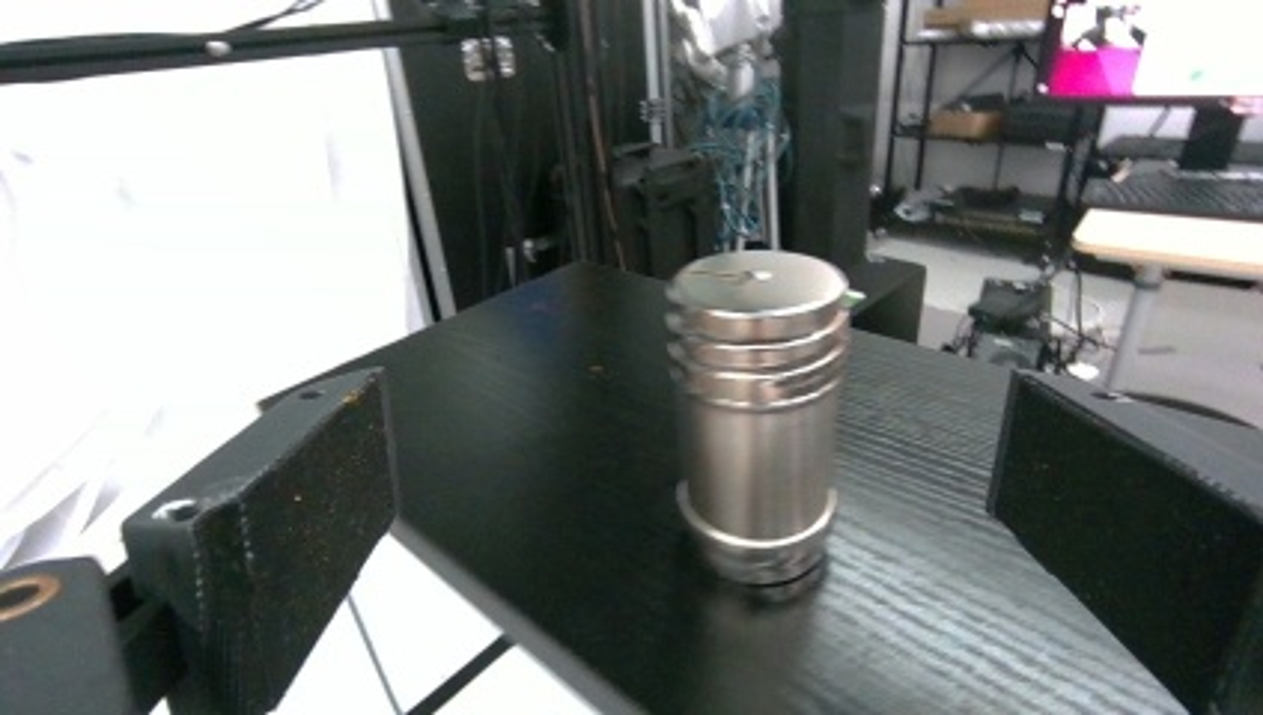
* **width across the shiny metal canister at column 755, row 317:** 36 mm
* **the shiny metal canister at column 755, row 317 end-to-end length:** 85 mm
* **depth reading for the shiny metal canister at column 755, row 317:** 137 mm
